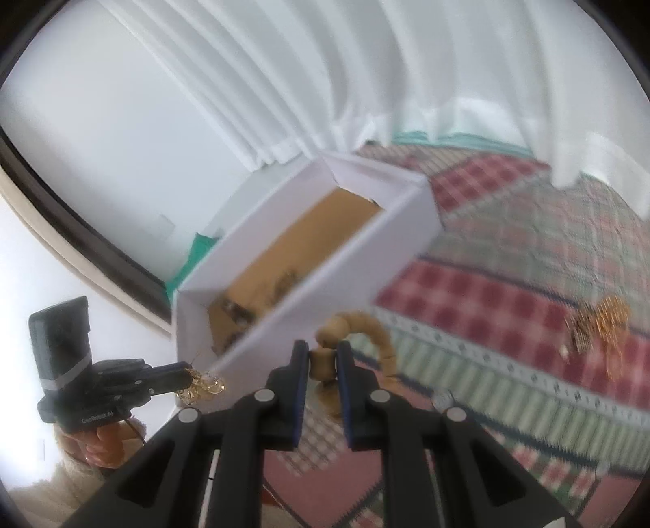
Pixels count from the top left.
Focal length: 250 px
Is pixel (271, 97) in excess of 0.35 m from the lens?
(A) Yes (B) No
(A) Yes
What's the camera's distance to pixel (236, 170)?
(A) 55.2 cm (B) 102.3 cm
(B) 102.3 cm
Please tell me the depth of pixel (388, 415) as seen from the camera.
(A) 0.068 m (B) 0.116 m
(A) 0.068 m
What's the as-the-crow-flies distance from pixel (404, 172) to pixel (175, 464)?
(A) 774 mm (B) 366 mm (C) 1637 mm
(B) 366 mm
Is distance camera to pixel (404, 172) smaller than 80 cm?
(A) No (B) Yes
(B) Yes
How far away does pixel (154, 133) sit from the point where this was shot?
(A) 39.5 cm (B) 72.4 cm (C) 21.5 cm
(B) 72.4 cm
